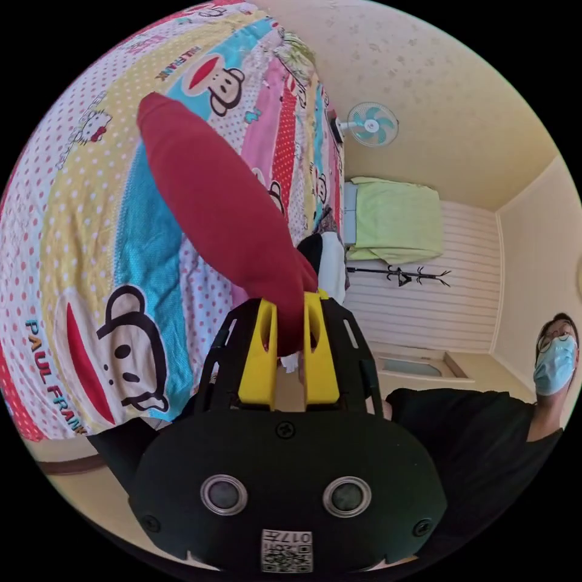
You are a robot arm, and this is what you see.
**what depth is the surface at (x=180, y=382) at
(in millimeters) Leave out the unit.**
217

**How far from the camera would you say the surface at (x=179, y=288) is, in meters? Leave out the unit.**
0.223

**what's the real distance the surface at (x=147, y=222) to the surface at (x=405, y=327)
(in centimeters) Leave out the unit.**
283.1

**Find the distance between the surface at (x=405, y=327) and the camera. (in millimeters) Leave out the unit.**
2210

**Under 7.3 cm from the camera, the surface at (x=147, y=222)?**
No.

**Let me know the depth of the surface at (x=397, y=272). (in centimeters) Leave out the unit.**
202.3

